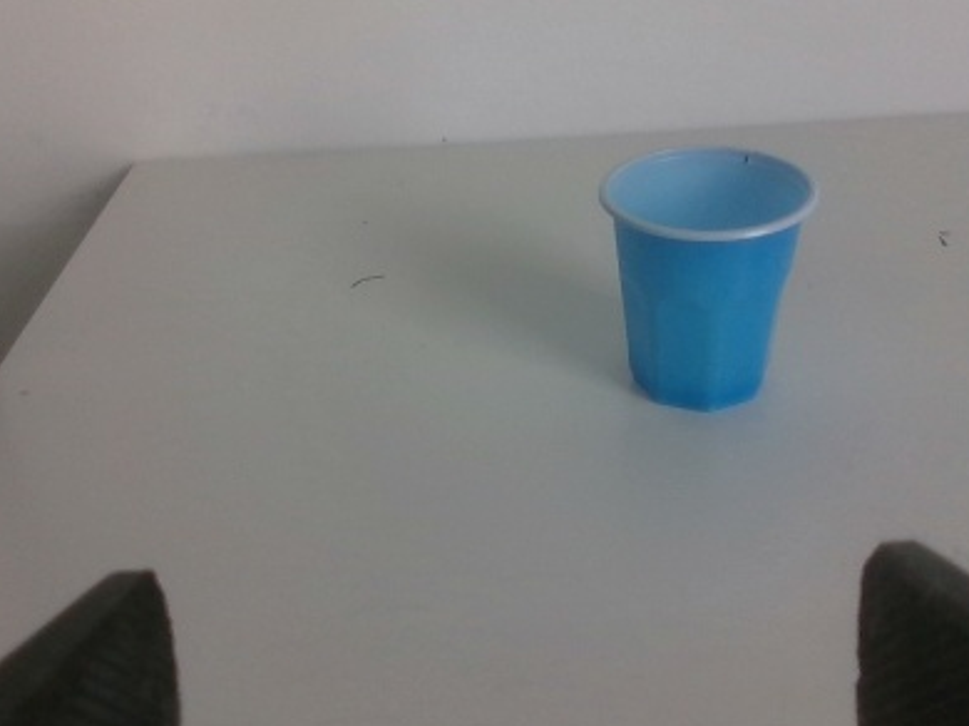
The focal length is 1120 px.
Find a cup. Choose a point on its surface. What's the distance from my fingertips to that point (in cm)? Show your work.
Where the fingertips would meet: pixel (526, 644), depth ≈ 11.9 cm
Cup: pixel (706, 205), depth ≈ 42.0 cm
Ahead = object depth - fingertip depth = 42.0 - 11.9 = 30.1 cm
Right of the fingertips ≈ 7.7 cm
Down from the fingertips ≈ -8.6 cm
Straight-line distance = sqrt(ahead^2 + right^2 + down^2) = sqrt(30.1^2 + 7.7^2 + (-8.6)^2) = 32.2 cm
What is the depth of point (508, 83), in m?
0.624
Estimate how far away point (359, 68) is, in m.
0.620
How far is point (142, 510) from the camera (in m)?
0.380
